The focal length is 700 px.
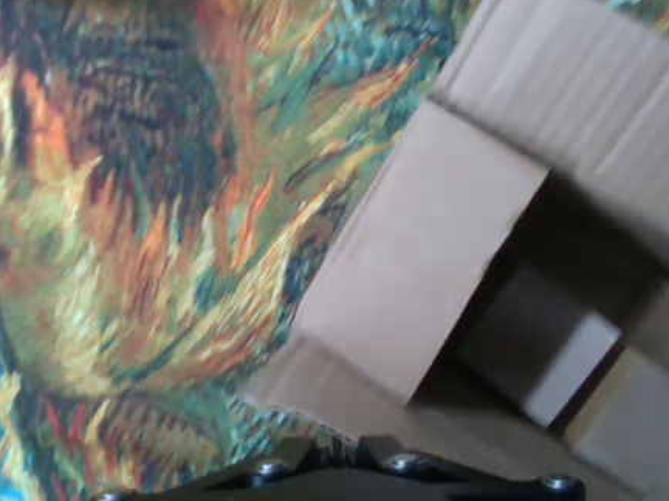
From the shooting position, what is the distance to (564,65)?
24.8 centimetres

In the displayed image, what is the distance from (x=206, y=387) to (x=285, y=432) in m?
0.06

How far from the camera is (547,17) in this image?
24.6cm

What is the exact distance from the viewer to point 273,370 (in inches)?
11.08

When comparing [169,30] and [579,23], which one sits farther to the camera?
[169,30]

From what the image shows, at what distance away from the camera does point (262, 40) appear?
416 millimetres

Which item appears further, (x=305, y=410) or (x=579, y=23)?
(x=305, y=410)

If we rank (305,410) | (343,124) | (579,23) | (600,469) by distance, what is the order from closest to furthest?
(579,23)
(305,410)
(600,469)
(343,124)

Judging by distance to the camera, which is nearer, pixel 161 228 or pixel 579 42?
pixel 579 42

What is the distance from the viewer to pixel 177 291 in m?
0.43

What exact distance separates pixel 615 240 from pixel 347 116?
0.17 metres

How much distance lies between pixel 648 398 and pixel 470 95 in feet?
0.59

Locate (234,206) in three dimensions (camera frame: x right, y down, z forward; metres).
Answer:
(-0.061, -0.027, 0.426)

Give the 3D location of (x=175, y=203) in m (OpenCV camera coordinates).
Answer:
(-0.097, -0.029, 0.430)

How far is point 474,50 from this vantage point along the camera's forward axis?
0.26m

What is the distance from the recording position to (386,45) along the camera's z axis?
407mm

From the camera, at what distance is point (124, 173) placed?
432mm

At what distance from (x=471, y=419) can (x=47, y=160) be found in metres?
0.30

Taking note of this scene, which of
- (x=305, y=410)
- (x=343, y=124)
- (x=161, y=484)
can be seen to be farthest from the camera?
(x=161, y=484)

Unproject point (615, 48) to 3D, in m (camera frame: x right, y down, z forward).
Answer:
(0.098, -0.070, 0.243)

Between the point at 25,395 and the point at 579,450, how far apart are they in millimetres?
336

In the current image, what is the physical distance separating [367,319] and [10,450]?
0.980 feet

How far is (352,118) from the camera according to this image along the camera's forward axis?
0.41 metres
